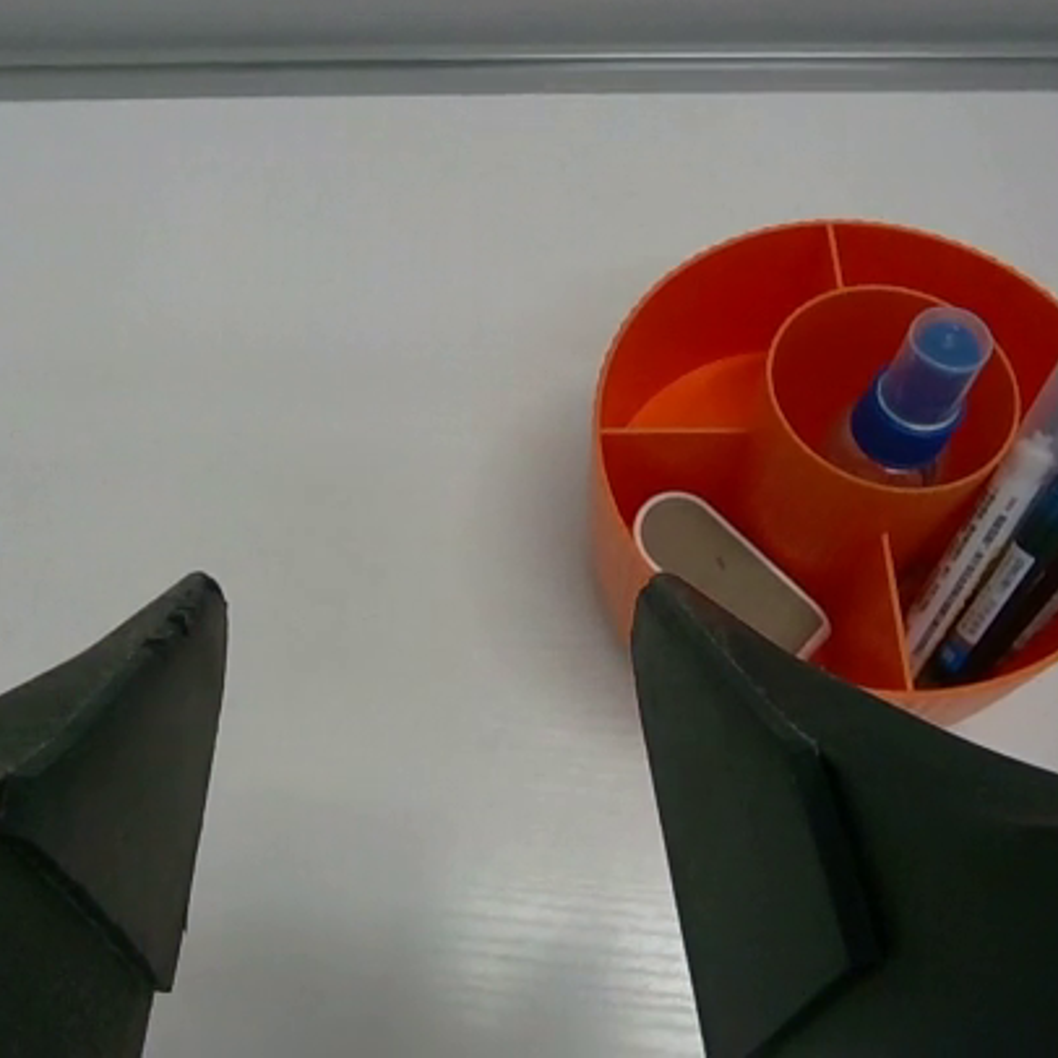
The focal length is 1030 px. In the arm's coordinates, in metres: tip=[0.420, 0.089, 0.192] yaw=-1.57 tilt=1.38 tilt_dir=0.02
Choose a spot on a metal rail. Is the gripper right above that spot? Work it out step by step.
Metal rail: pixel (379, 76)
Where the gripper would land: (497, 840)
Error right in the picture: about -0.045 m
Error up in the picture: about 0.363 m
Picture right, in the arm's axes = (cos(yaw), sin(yaw)) = (cos(-1.57), sin(-1.57)) = (0.001, -1.000)
Picture up, in the arm's axes = (-sin(yaw), cos(yaw)) = (1.000, 0.001)
Move = error right * picture right + error up * picture up = -0.045 * (0.001, -1.000) + 0.363 * (1.000, 0.001) = (0.363, 0.045) m
New position = tip + move = (0.420, 0.089) + (0.363, 0.045) = (0.783, 0.134) m
Distance to move = sqrt(0.363^2 + 0.045^2) = 0.366 m
Lined up (within 0.02 m)? 0.366 >= 0.02, so no
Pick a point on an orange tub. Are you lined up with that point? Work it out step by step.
Orange tub: pixel (639, 499)
Where the gripper would land: (497, 840)
Error right in the picture: about 0.049 m
Error up in the picture: about 0.086 m
Picture right, in the arm's axes = (cos(yaw), sin(yaw)) = (cos(-1.57), sin(-1.57)) = (0.001, -1.000)
Picture up, in the arm's axes = (-sin(yaw), cos(yaw)) = (1.000, 0.001)
Move = error right * picture right + error up * picture up = 0.049 * (0.001, -1.000) + 0.086 * (1.000, 0.001) = (0.086, -0.049) m
New position = tip + move = (0.420, 0.089) + (0.086, -0.049) = (0.506, 0.040) m
Distance to move = sqrt(0.086^2 + (-0.049)^2) = 0.099 m
Lined up (within 0.02 m)? 0.099 >= 0.02, so no
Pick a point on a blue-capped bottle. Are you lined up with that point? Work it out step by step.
Blue-capped bottle: pixel (921, 386)
Where the gripper would land: (497, 840)
Error right in the picture: about 0.104 m
Error up in the picture: about 0.068 m
Picture right, in the arm's axes = (cos(yaw), sin(yaw)) = (cos(-1.57), sin(-1.57)) = (0.001, -1.000)
Picture up, in the arm's axes = (-sin(yaw), cos(yaw)) = (1.000, 0.001)
Move = error right * picture right + error up * picture up = 0.104 * (0.001, -1.000) + 0.068 * (1.000, 0.001) = (0.068, -0.104) m
New position = tip + move = (0.420, 0.089) + (0.068, -0.104) = (0.488, -0.015) m
Distance to move = sqrt(0.068^2 + (-0.104)^2) = 0.124 m
Lined up (within 0.02 m)? 0.124 >= 0.02, so no
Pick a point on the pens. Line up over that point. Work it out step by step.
Pens: pixel (1056, 499)
Where the gripper would land: (497, 840)
Error right in the picture: about 0.145 m
Error up in the picture: about 0.057 m
Picture right, in the arm's axes = (cos(yaw), sin(yaw)) = (cos(-1.57), sin(-1.57)) = (0.001, -1.000)
Picture up, in the arm's axes = (-sin(yaw), cos(yaw)) = (1.000, 0.001)
Move = error right * picture right + error up * picture up = 0.145 * (0.001, -1.000) + 0.057 * (1.000, 0.001) = (0.057, -0.145) m
New position = tip + move = (0.420, 0.089) + (0.057, -0.145) = (0.477, -0.056) m
Distance to move = sqrt(0.057^2 + (-0.145)^2) = 0.156 m
Already lined up (within 0.02 m)? 0.156 >= 0.02, so no
